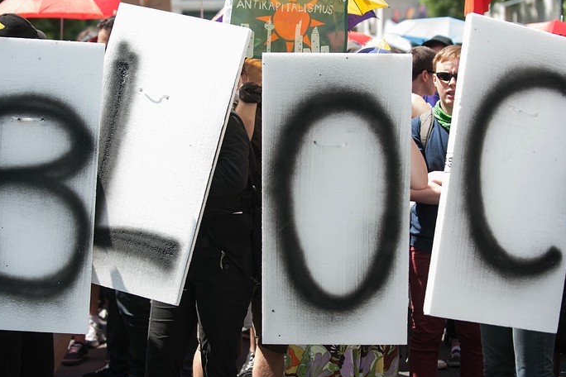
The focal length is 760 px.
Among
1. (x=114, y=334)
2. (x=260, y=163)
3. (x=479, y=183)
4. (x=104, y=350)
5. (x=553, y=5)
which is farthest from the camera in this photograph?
(x=553, y=5)

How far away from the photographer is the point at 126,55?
8.27ft

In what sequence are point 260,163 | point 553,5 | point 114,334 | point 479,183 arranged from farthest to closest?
point 553,5, point 114,334, point 260,163, point 479,183

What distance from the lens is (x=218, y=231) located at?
2.85m

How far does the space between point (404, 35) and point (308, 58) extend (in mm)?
5851

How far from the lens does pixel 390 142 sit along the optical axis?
7.77 feet

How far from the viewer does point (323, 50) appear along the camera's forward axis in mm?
3135

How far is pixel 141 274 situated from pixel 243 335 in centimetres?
278

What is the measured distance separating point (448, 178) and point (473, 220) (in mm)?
150

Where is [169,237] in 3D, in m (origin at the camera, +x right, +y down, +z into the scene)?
(-0.37, 0.16, 2.45)

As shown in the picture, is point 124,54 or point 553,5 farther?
point 553,5

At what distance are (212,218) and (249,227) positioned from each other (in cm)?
17

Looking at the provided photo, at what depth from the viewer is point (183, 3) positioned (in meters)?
39.1

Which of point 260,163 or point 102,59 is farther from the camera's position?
point 260,163

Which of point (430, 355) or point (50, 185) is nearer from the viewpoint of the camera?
point (50, 185)

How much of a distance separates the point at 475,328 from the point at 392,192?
1381mm

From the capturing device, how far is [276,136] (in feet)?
7.78

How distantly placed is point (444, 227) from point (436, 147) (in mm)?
1081

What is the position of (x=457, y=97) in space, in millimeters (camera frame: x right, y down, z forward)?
(526, -276, 2288)

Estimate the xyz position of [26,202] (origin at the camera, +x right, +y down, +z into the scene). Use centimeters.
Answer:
(-83, 4, 244)

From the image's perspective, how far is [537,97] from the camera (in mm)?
2345

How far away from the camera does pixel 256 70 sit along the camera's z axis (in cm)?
321

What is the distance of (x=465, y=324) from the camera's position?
11.4 ft
